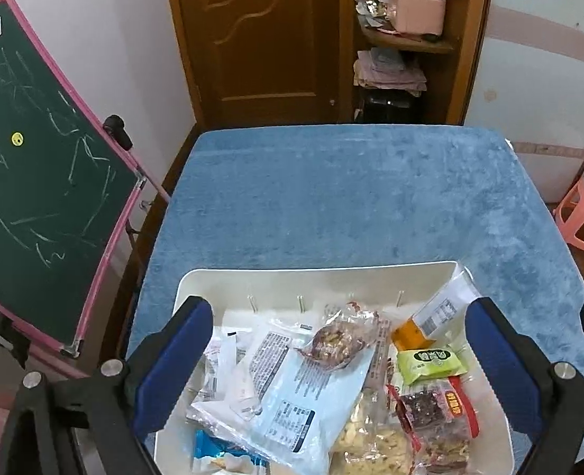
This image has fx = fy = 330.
Between the green packet at pixel (430, 363) and the red-edged packet at pixel (436, 408), which is nearer the lens? Reply in plain English.
=> That's the red-edged packet.
how far away is the white-orange pouch at pixel (436, 310) from the camera in this shot
Reply in plain English.
=> Close to 30.6 centimetres.
What is the depth value of the surface at (164, 78)? Reply in plain English.
=> The surface at (164, 78) sits about 137.3 centimetres away.
what is distance of the light blue packet at pixel (306, 403) to the camera
Reply in plain English.
=> 25.3 centimetres.
Tell me the distance between the camera and the white bin at pixel (317, 276). Reply in plain English.
=> Roughly 33.9 centimetres.
Is the surface at (390, 286) less than 80 centimetres away from where the picture was taken?
=> yes
Say the depth of the blue-covered table at pixel (354, 190). Reply in plain English.
=> Maybe 51.7 centimetres.
